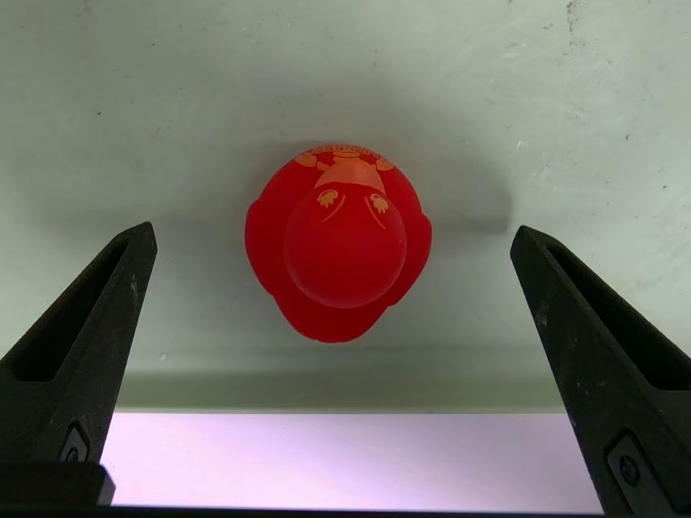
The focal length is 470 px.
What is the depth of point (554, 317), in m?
0.10
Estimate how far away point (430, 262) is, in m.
0.14
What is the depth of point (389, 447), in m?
0.18
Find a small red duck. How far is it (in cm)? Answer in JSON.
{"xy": [337, 236], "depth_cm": 8.9}
